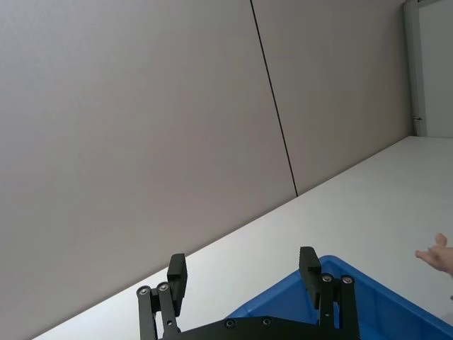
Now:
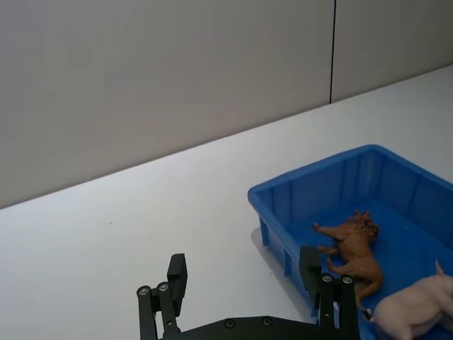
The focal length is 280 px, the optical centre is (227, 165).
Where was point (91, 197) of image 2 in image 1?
out of view
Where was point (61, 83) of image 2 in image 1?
[25, 234]
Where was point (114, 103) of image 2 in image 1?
[80, 241]
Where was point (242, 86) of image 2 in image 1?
[206, 199]
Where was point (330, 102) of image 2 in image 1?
[296, 194]
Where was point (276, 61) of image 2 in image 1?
[235, 171]
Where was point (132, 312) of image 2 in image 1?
out of view
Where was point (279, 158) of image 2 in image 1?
[250, 270]
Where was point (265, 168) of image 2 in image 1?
[237, 285]
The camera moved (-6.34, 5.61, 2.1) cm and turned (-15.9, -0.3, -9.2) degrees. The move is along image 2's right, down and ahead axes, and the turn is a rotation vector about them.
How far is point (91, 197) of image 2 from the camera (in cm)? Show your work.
In image 1: out of view, so can't triangulate
Depth: about 42.5 cm
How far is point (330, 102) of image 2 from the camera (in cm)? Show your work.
In image 1: (296, 194)
Lens distortion: small
With the camera's turn undone = (296, 194) rotated by (15.9, 0.3, 9.2) degrees = (299, 127)
Disparity in x = 299 - 330 = -31 px
Pixels from centre = 299 - 227 = 72 px
Depth = (focal length * move right - pixels from centre * move ahead) / disparity = (280 * (-6.34) - 72 * 2.1) / (-31) = (-1775.2 - 151.2) / (-31) = -1926.4 / (-31) = 62.1 cm
